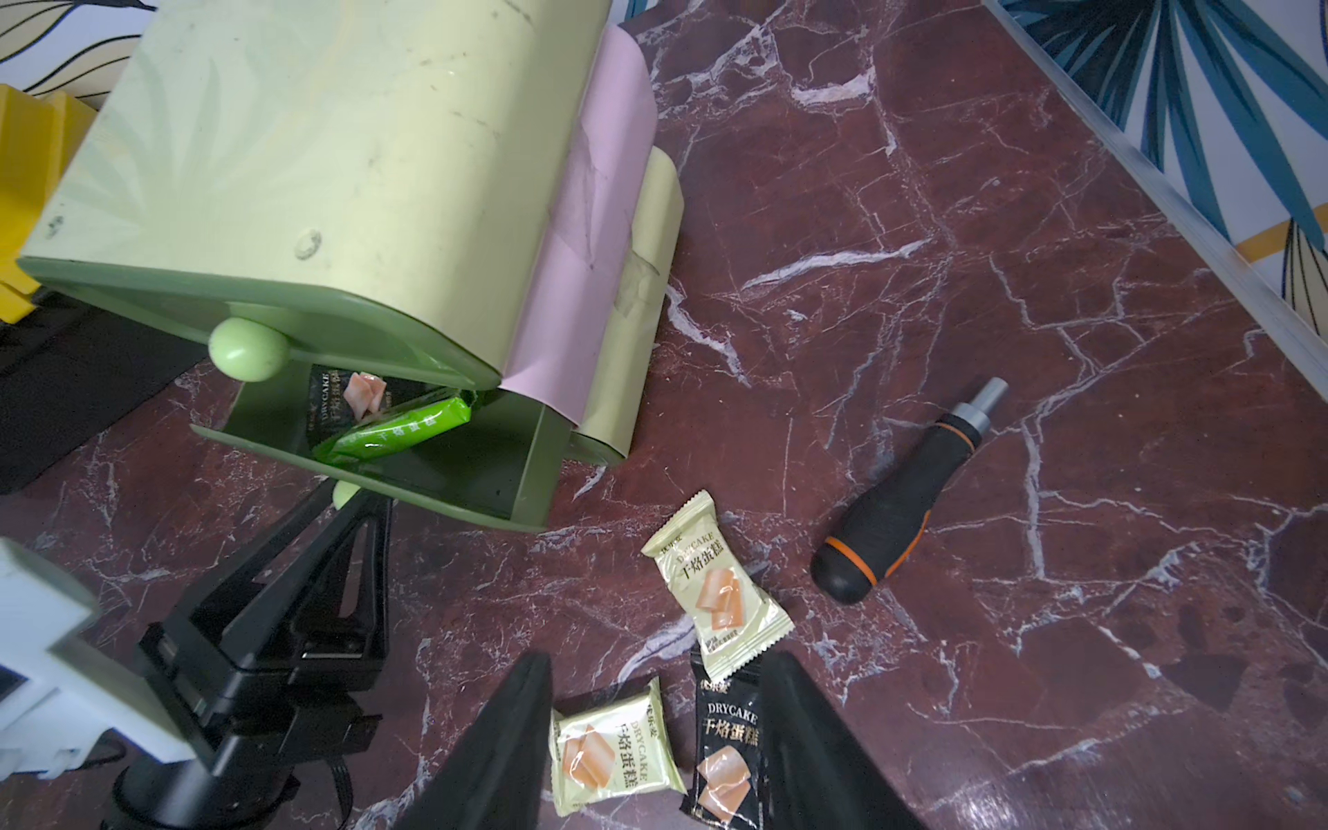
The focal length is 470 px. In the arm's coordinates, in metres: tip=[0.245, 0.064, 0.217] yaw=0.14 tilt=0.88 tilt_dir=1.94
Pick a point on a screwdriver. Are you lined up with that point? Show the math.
Screwdriver: at (884, 519)
Where the gripper would land if lowered straight down: (742, 635)
Error right in the image ~ 0.080 m
Error up in the image ~ 0.054 m
Image right, in the arm's axes = (cos(yaw), sin(yaw)) = (cos(0.14), sin(0.14)) = (0.990, 0.140)
Image up, in the arm's axes = (-sin(yaw), cos(yaw)) = (-0.140, 0.990)
Move = error right * image right + error up * image up = 0.080 * (0.990, 0.140) + 0.054 * (-0.140, 0.990) = (0.072, 0.065) m
Goal = tip + move = (0.245, 0.064) + (0.072, 0.065) = (0.317, 0.129) m
Distance to move = sqrt(0.072**2 + 0.065**2) = 0.097 m
Lined up (within 0.02 m)? 0.097 >= 0.02, so no
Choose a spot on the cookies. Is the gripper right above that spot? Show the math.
Cookies: at (718, 588)
Where the gripper would land if lowered straight down: (742, 635)
Error right in the image ~ -0.013 m
Error up in the image ~ 0.023 m
Image right, in the arm's axes = (cos(yaw), sin(yaw)) = (cos(0.14), sin(0.14)) = (0.990, 0.140)
Image up, in the arm's axes = (-sin(yaw), cos(yaw)) = (-0.140, 0.990)
Move = error right * image right + error up * image up = -0.013 * (0.990, 0.140) + 0.023 * (-0.140, 0.990) = (-0.016, 0.021) m
Goal = tip + move = (0.245, 0.064) + (-0.016, 0.021) = (0.229, 0.085) m
Distance to move = sqrt((-0.016)**2 + 0.021**2) = 0.026 m
Lined up (within 0.02 m)? 0.026 >= 0.02, so no
